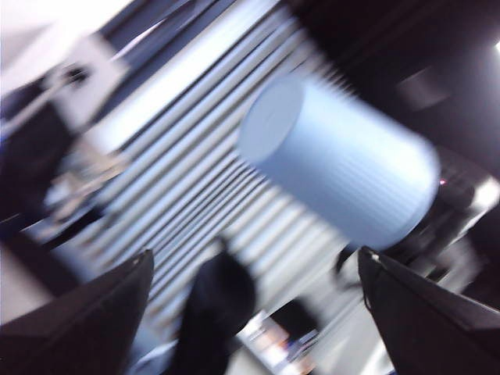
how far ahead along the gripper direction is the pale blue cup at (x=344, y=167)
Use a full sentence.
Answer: Counting only the direction the gripper points, the pale blue cup at (x=344, y=167) is ahead of the jaw tips by 0.072 m.
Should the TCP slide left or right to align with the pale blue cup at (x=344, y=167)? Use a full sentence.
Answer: The pale blue cup at (x=344, y=167) lies to the gripper's right.
